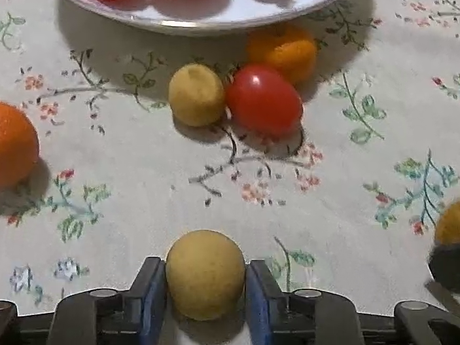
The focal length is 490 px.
Prompt: If a depth image from this camera shows near things brighter, would the mandarin located at 284,51 appear darker than the round yellow-brown fruit located at 205,273?
Response: Yes.

Prompt: To drag the round yellow-brown fruit located at 205,273 away from the mandarin located at 284,51, should I pull it rightward in the picture?
Response: No.

Prompt: Which way do you tap the round yellow-brown fruit located at 205,273, left or right in this view, to close the gap between it and the mandarin located at 284,51?
Response: Right.

